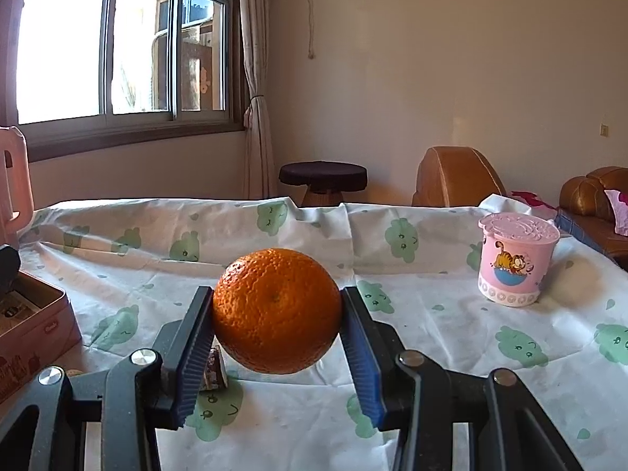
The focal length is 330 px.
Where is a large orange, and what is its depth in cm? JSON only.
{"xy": [278, 303], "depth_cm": 10.0}
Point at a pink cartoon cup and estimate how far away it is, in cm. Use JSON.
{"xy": [520, 243], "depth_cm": 26.3}
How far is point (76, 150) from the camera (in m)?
1.22
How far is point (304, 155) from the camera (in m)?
2.60
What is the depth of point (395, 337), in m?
0.08
